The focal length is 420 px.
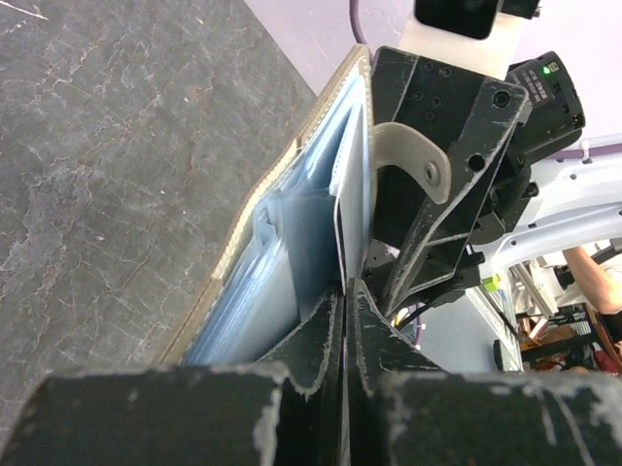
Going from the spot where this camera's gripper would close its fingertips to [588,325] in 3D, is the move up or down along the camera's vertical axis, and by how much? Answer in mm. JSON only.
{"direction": "down", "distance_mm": 682}

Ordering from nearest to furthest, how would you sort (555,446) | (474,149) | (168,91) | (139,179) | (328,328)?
(555,446) < (328,328) < (474,149) < (139,179) < (168,91)

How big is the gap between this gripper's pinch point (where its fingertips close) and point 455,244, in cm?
9.1

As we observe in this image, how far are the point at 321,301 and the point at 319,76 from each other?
64.1 centimetres

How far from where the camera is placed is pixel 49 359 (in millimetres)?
248

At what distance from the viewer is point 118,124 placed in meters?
0.355

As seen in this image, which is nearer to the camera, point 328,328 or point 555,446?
point 555,446

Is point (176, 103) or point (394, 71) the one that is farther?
point (176, 103)

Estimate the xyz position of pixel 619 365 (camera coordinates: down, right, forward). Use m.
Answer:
(0.948, 2.196, 2.771)

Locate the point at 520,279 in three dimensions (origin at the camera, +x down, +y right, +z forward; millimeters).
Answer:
(148, 672, 1287)

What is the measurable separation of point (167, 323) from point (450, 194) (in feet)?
0.739

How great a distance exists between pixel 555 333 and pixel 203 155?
340.5 cm

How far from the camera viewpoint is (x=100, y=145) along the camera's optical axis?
1.095 feet

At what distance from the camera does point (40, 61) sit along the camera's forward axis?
0.325 meters

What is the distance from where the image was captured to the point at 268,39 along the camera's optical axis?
25.03 inches

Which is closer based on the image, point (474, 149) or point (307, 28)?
point (474, 149)

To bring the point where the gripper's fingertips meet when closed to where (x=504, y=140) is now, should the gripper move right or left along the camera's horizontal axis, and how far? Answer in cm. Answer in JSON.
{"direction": "right", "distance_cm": 7.7}

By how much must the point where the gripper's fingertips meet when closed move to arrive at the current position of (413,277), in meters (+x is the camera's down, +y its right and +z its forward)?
(0.001, 0.035, 0.042)

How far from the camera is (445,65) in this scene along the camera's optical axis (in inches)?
7.72

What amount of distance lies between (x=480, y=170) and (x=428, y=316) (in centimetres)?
50.2

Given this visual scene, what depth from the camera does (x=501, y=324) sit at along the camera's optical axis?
3.011ft

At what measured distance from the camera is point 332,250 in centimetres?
12.8

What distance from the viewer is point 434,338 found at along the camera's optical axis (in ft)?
2.073

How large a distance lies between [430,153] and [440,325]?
1.793ft

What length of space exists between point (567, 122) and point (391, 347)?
0.246 metres

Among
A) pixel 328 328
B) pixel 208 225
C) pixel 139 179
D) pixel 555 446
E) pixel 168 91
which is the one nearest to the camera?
pixel 555 446

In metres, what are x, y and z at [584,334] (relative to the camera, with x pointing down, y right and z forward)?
(0.747, 2.007, 2.887)
